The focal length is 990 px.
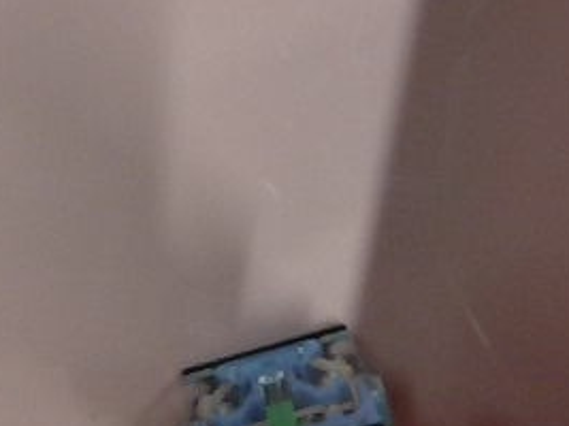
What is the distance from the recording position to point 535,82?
0.165 m

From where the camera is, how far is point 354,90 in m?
0.159

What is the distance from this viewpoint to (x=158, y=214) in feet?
0.542

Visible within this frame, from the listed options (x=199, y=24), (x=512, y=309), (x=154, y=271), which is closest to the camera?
(x=199, y=24)

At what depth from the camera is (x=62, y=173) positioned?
15.8 centimetres

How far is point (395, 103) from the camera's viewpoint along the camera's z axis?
6.37 inches

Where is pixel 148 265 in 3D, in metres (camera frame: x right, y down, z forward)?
(-0.023, 0.009, 0.170)

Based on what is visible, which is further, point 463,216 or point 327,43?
point 463,216

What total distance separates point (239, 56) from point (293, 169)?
0.023 metres

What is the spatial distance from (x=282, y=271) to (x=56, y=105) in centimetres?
5.1

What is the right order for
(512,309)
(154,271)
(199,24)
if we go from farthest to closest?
(512,309) > (154,271) > (199,24)

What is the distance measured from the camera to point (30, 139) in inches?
6.04

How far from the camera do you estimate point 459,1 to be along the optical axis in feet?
0.506

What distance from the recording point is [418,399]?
19.9 centimetres

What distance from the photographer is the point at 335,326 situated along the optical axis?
185mm

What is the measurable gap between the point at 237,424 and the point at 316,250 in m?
0.033

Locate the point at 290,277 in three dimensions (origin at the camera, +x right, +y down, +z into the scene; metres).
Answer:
(0.001, 0.012, 0.177)

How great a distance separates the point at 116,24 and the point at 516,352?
10.4 centimetres

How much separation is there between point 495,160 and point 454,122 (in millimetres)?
12

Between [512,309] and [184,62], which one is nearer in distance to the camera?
[184,62]

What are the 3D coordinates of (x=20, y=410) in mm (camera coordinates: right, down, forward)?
(-48, 36, 182)

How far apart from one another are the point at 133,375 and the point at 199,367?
0.48 inches
